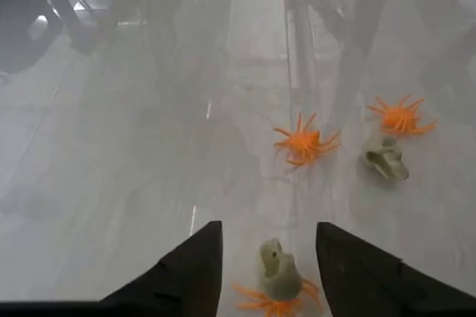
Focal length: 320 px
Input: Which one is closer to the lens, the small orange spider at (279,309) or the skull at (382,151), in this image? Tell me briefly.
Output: The small orange spider is closer to the camera.
